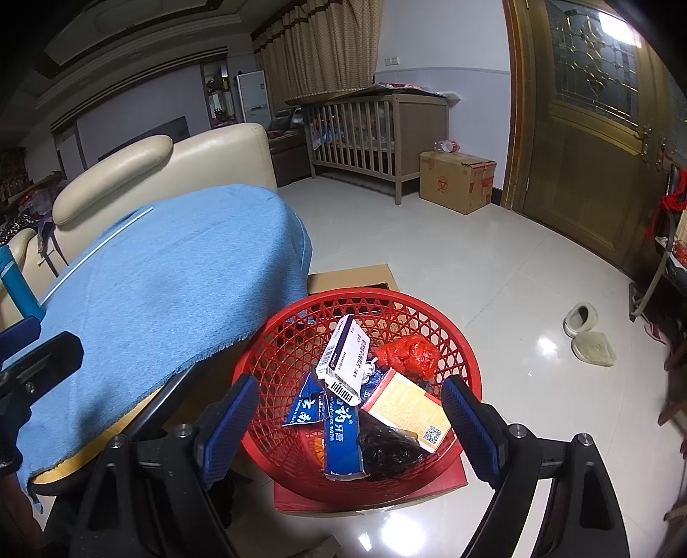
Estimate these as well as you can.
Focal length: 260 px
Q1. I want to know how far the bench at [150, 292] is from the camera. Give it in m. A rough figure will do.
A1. The bench at [150, 292] sits about 0.29 m away.

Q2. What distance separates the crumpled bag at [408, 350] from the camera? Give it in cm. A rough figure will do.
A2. Estimated at 29 cm.

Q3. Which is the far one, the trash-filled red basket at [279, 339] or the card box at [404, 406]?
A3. I'd go with the trash-filled red basket.

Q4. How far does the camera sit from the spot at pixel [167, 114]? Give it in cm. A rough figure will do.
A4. That's 278 cm.

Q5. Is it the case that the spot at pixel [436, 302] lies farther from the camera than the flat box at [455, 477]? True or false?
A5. True.

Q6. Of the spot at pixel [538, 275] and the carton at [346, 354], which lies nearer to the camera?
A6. The carton at [346, 354] is nearer.

